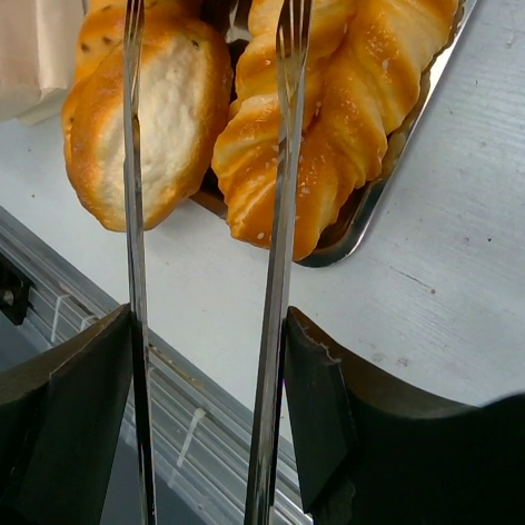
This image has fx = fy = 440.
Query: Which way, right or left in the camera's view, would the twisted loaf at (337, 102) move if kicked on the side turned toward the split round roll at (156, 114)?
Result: right
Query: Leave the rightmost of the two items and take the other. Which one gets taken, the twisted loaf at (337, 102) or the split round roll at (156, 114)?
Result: the split round roll
